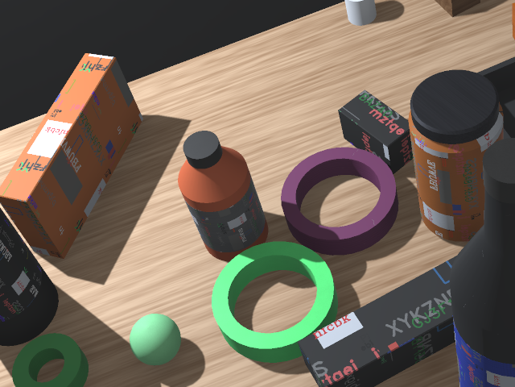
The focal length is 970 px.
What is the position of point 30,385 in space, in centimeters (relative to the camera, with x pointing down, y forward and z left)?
(16.0, 81.0, 19.0)

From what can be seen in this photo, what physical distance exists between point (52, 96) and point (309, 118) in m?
0.544

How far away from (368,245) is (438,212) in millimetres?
75

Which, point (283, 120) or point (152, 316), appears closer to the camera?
point (152, 316)

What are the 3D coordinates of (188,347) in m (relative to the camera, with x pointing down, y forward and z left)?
(0.130, 0.823, 0.058)

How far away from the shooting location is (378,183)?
869 millimetres

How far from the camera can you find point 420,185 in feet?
2.611

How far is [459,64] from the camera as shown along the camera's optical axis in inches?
37.53

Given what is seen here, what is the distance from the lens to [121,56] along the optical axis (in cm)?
135.7

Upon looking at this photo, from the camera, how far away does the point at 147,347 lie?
0.788m

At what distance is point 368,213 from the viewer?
86.8 cm

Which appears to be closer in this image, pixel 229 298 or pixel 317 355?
pixel 317 355

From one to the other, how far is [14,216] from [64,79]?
1.698ft

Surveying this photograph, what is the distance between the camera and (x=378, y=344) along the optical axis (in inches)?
29.24

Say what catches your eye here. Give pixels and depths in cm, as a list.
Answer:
- jar (453,149): 73.1 cm

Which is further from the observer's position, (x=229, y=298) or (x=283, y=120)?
(x=283, y=120)

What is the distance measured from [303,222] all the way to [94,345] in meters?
0.212

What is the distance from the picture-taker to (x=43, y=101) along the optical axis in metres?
1.373
